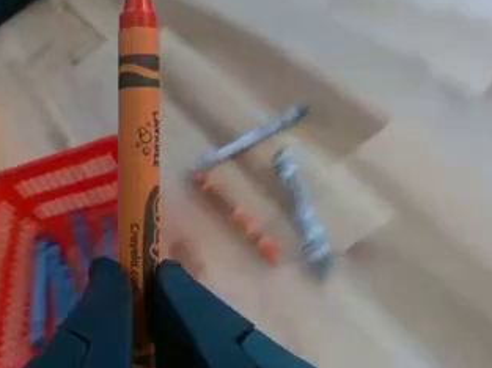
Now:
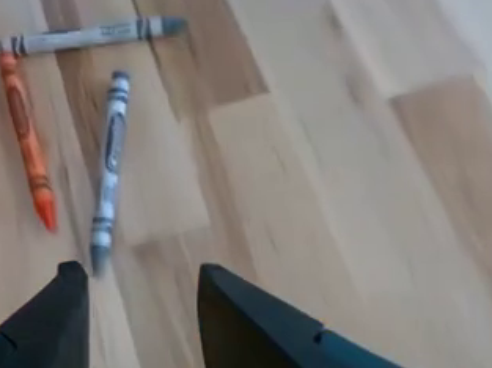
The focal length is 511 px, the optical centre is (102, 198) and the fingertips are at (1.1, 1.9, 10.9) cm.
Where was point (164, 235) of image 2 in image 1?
[364, 237]
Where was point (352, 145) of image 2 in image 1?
[474, 128]
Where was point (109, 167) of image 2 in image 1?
[300, 211]
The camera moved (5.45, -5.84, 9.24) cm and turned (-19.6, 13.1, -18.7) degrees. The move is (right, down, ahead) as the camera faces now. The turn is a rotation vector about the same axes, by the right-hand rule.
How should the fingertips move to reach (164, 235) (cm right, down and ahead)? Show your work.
In image 1: (364, 237)
Lens distortion: small
Corrected for the turn = (364, 237) rotated by (19.6, -13.1, 18.7) degrees = (236, 125)
Disparity in y = 125 − 235 = -110 px
Pixels from centre = 125 − 198 = -73 px
Depth = (focal length × move down − pixels from centre × move ahead) ÷ disparity = (511 × (-5.84) − (-73) × 9.24) ÷ (-110) = (-2984.24 − (-674.52)) ÷ (-110) = -2309.72 ÷ (-110) = 21.0 cm
Right of the camera = (x − centre x) × depth ÷ focal length = (164 − 102) × 21.0 ÷ 511 = 2.5 cm
Down from the camera = (y − centre y) × depth ÷ focal length = (235 − 198) × 21.0 ÷ 511 = 1.5 cm
Offset = (right, down, depth) − fingertips = (2.5, 1.5, 21.0) − (1.1, 1.9, 10.9) = (1.4, -0.4, 10.1) cm
Between the fingers? no
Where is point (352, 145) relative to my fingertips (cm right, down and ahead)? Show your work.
In image 1: (474, 128)
Lens distortion: small
Corrected for the turn = (474, 128) rotated by (19.6, -13.1, 18.7) degrees = (366, 62)
Disparity in y = 62 − 145 = -83 px
Pixels from centre = 62 − 198 = -136 px
Depth = (focal length × move down − pixels from centre × move ahead) ÷ disparity = (511 × (-5.84) − (-136) × 9.24) ÷ (-83) = (-2984.24 − (-1256.64)) ÷ (-83) = -1727.6 ÷ (-83) = 20.8 cm
Right of the camera = (x − centre x) × depth ÷ focal length = (352 − 102) × 20.8 ÷ 511 = 10.2 cm
Down from the camera = (y − centre y) × depth ÷ focal length = (145 − 198) × 20.8 ÷ 511 = -2.2 cm
Offset = (right, down, depth) − fingertips = (10.2, -2.2, 20.8) − (1.1, 1.9, 10.9) = (9.1, -4.1, 9.9) cm
Between the fingers? no
